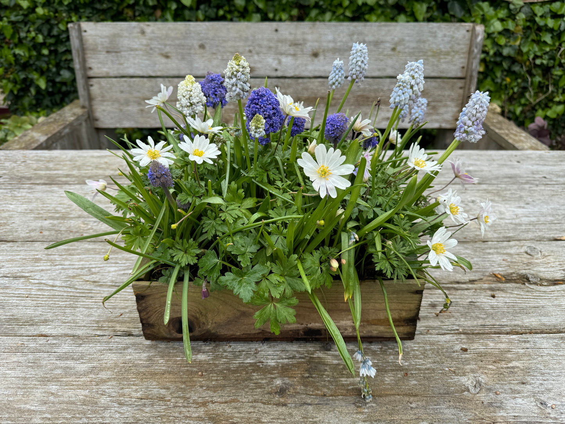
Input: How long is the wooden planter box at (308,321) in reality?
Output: It measures roughly 35.8 centimetres.
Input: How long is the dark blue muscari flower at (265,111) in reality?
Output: It measures roughly 6.4 centimetres.
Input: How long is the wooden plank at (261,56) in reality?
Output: It measures roughly 121.7 centimetres.
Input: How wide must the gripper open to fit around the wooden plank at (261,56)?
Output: 17.1 centimetres or so.
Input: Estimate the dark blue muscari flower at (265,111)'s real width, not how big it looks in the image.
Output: That'd be about 4.1 centimetres.
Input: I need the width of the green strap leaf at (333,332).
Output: Around 1.1 centimetres, I'd say.
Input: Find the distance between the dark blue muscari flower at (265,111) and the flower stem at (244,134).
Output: Somewhere around 4.7 centimetres.
